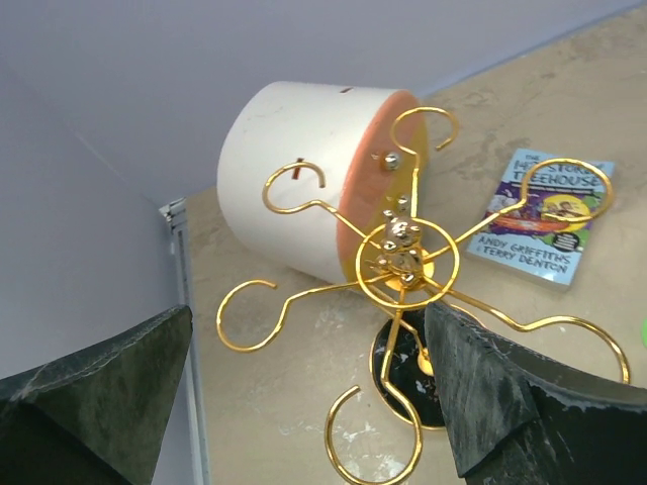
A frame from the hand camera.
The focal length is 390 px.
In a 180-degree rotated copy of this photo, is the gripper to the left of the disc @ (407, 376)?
no

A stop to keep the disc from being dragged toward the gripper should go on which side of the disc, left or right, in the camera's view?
left

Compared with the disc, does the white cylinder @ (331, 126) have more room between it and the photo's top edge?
no

